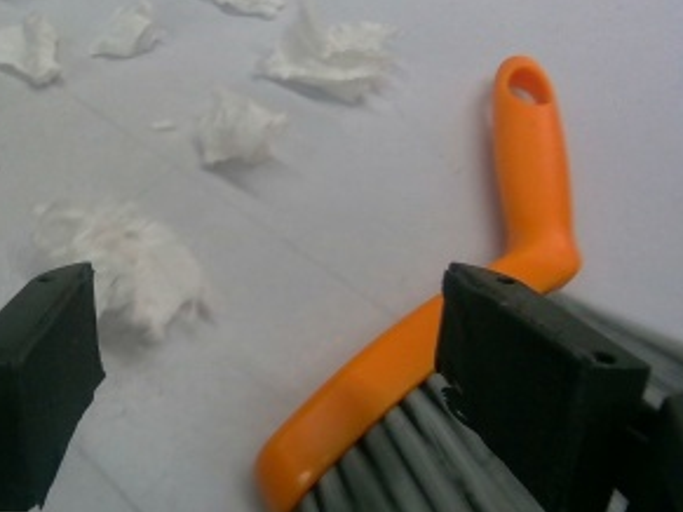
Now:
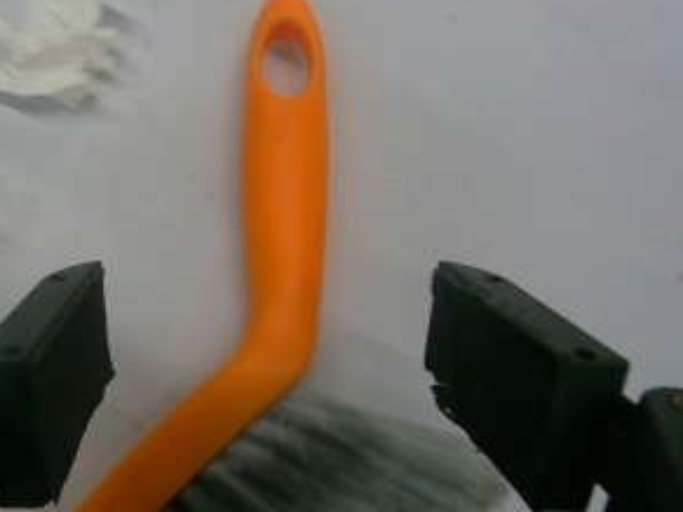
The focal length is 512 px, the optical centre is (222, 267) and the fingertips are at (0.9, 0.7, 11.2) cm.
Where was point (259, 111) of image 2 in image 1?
[508, 112]
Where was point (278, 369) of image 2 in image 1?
[557, 262]
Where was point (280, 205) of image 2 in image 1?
[532, 167]
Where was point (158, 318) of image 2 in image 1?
[413, 240]
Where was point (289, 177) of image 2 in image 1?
[538, 150]
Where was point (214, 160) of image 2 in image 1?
[459, 150]
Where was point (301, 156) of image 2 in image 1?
[546, 140]
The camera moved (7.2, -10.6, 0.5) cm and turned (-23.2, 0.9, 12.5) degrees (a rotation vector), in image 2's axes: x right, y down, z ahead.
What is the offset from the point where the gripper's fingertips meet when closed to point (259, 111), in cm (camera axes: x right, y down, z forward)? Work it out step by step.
Match in image 1: (508, 112)
Lens distortion: small
Corrected for the turn = (508, 112) rotated by (23.2, -0.9, -12.5) degrees = (499, -242)
Parallax in y = -242 - 111 = -353 px
Pixels from centre = -242 - 267 = -509 px
Depth = (focal length * move down - pixels from centre * move ahead) / parallax = (512 * (-10.6) - (-509) * 0.5) / (-353) = (-5427.2 - (-254.5)) / (-353) = -5172.7 / (-353) = 14.7 cm
Right of the camera = (x - centre x) * depth / focal length = (259 - 222) * 14.7 / 512 = 1.1 cm
Down from the camera = (y - centre y) * depth / focal length = (111 - 267) * 14.7 / 512 = -4.5 cm
Offset = (right, down, depth) - fingertips = (1.1, -4.5, 14.7) - (0.9, 0.7, 11.2) = (0.2, -5.2, 3.5) cm
Would the fingertips close on that exact spot? no
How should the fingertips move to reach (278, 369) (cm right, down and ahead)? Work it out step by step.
Match in image 1: (557, 262)
Lens distortion: small
Corrected for the turn = (557, 262) rotated by (23.2, -0.9, -12.5) degrees = (552, -40)
Parallax in y = -40 - 369 = -409 px
Pixels from centre = -40 - 267 = -307 px
Depth = (focal length * move down - pixels from centre * move ahead) / parallax = (512 * (-10.6) - (-307) * 0.5) / (-409) = (-5427.2 - (-153.5)) / (-409) = -5273.7 / (-409) = 12.9 cm
Right of the camera = (x - centre x) * depth / focal length = (278 - 222) * 12.9 / 512 = 1.4 cm
Down from the camera = (y - centre y) * depth / focal length = (369 - 267) * 12.9 / 512 = 2.6 cm
Offset = (right, down, depth) - fingertips = (1.4, 2.6, 12.9) - (0.9, 0.7, 11.2) = (0.5, 1.9, 1.7) cm
Would the fingertips close on that exact spot? no
